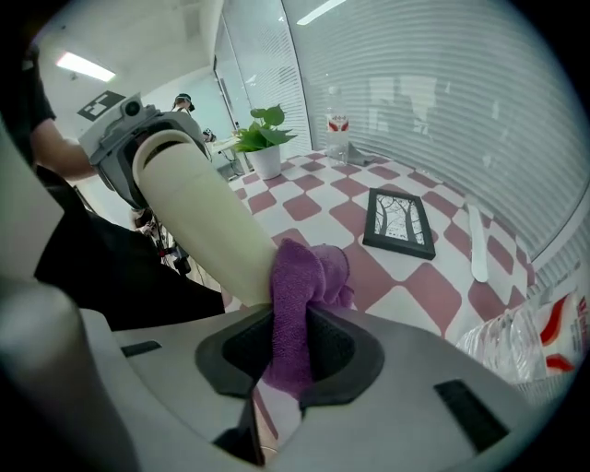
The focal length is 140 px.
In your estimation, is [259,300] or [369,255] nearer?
[259,300]

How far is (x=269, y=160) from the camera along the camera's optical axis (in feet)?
1.262

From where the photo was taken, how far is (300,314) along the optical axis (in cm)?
8.9

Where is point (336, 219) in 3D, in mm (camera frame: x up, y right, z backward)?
(26, 81, -252)

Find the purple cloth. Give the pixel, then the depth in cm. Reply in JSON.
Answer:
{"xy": [306, 281], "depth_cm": 10.0}

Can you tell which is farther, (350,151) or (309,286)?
(350,151)

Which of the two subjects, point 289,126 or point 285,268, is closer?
point 285,268

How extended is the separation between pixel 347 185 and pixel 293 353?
1.129 feet

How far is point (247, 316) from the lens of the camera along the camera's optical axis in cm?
7.7

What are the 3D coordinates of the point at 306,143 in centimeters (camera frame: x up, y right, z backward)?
(59.8, 8.8, -82.3)

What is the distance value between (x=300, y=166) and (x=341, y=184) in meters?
0.195

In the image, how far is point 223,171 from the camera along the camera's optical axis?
2555mm

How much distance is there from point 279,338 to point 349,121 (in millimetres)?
726

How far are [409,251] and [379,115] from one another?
502 mm

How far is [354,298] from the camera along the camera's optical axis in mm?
155

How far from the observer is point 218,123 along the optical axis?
2350mm

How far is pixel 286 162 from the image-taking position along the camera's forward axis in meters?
0.509

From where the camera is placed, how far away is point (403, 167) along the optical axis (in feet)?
1.153
